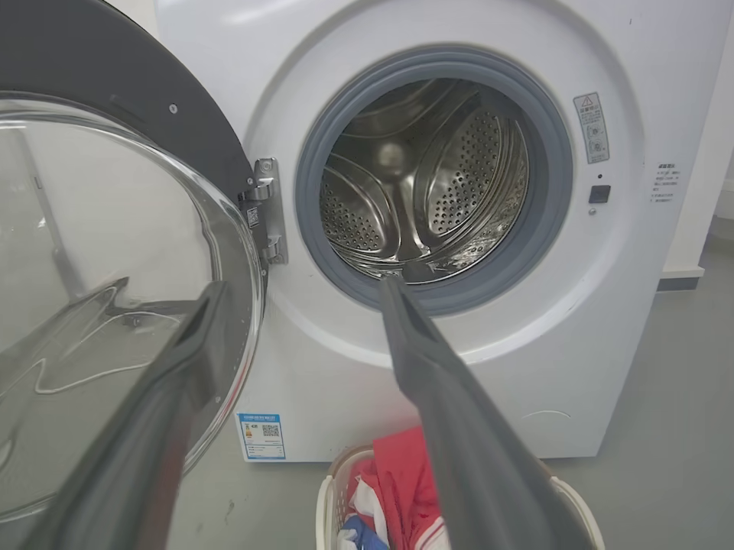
[request] How far does the camera sit from pixel [324, 401]?
1: 6.6 inches
2: 23.2 inches
3: 12.3 inches
[reply] 2
[request] Tell me the distance between the camera and pixel [653, 167].
1: 29.4 inches
2: 17.9 inches
[reply] 2
[request] Does pixel [534, 328] appear closer to the camera than pixel [725, 374] in this picture?
1: Yes
2: No
[reply] 1
[request] How far apart, point to point, are pixel [324, 401] and pixel [653, 167]?
1: 5.0 inches
2: 10.2 inches
3: 42.3 inches
4: 20.8 inches
[reply] 4
[request] From where this photo was taken, how far away is pixel [498, 385]?
1: 5.0 inches
2: 10.7 inches
3: 23.0 inches
[reply] 3
